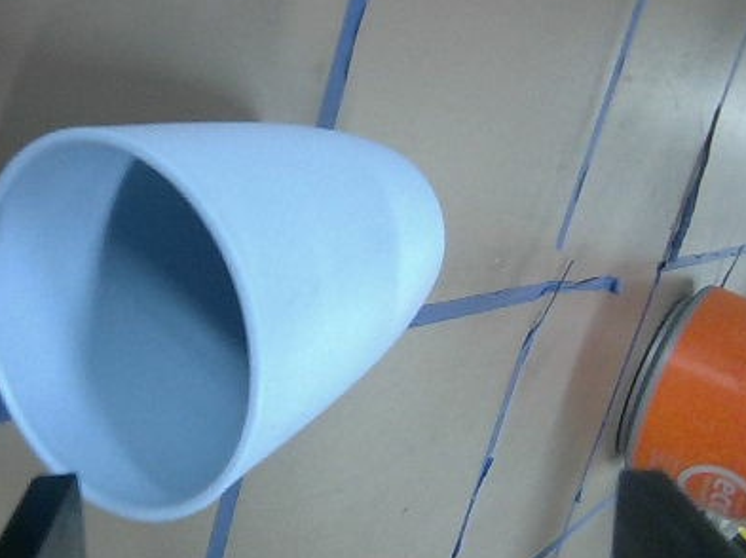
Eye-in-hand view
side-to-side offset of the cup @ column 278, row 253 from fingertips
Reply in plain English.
Seen from the wrist camera, the cup @ column 278, row 253 is offset from the fingertips by 1.2 centimetres to the left.
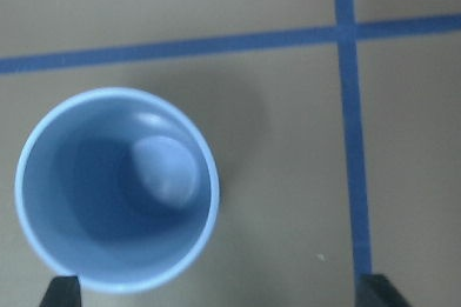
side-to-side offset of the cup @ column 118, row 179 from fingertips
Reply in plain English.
Seen from the wrist camera, the cup @ column 118, row 179 is offset from the fingertips by 4.9 centimetres to the left.
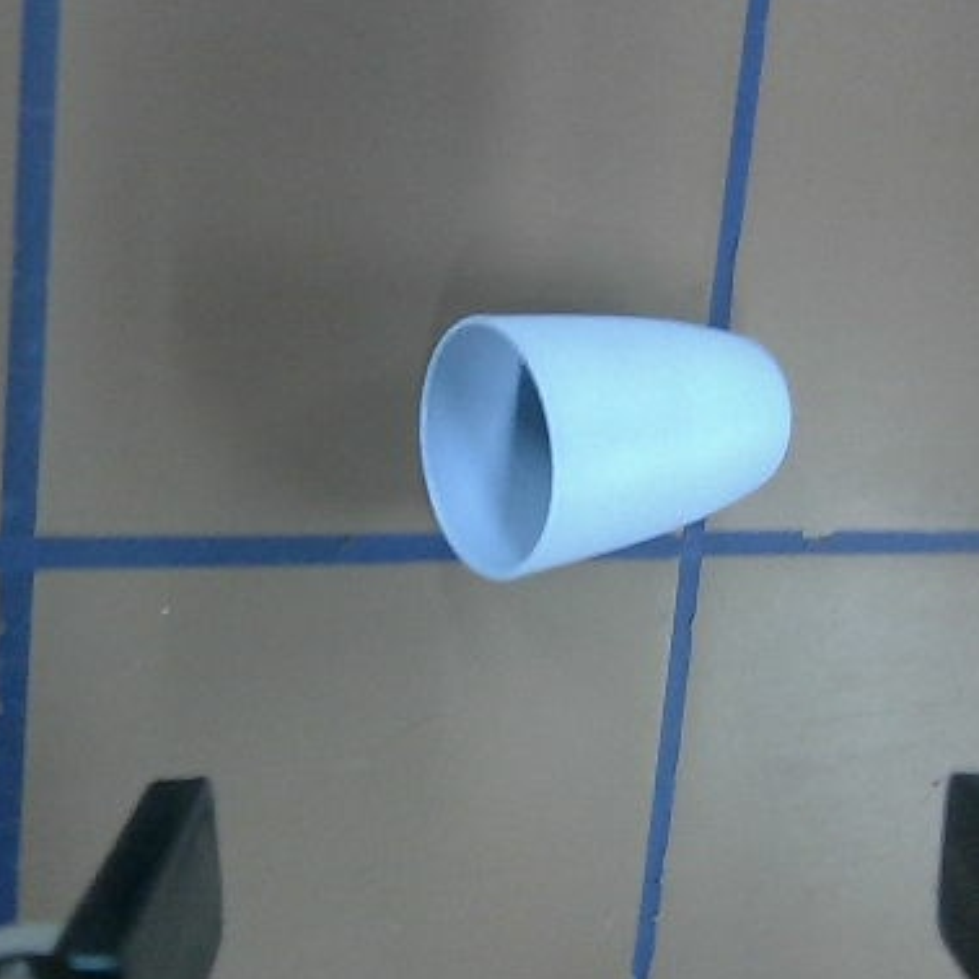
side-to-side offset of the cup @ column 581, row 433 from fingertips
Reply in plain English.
Seen from the wrist camera, the cup @ column 581, row 433 is offset from the fingertips by 1.0 centimetres to the right.
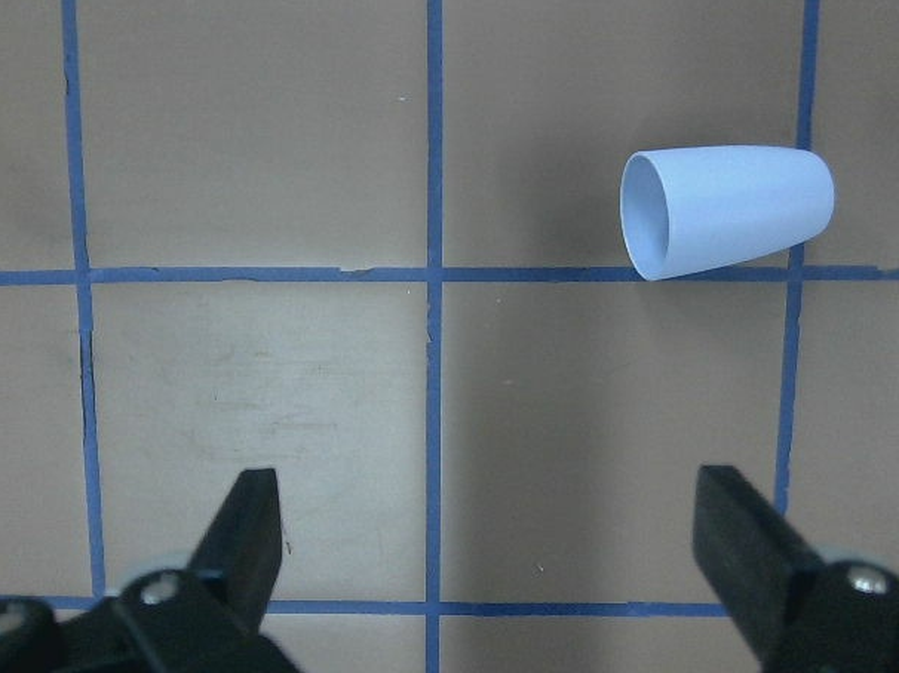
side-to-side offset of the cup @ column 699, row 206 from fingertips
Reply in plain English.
Seen from the wrist camera, the cup @ column 699, row 206 is offset from the fingertips by 12.7 centimetres to the right.
